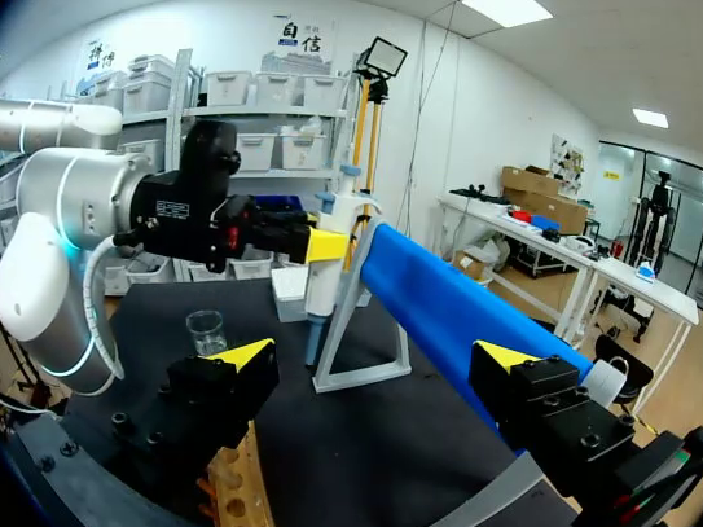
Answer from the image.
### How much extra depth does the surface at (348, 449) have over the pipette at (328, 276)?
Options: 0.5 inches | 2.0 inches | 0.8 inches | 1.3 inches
2.0 inches

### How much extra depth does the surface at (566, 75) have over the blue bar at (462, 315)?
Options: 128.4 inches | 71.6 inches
71.6 inches

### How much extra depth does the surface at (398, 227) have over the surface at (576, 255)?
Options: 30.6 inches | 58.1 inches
58.1 inches

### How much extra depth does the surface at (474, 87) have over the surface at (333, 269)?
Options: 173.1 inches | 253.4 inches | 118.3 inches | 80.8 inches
80.8 inches

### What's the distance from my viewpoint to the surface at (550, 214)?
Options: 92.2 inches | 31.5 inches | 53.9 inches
92.2 inches

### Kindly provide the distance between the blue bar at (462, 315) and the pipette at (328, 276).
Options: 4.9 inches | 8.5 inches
4.9 inches

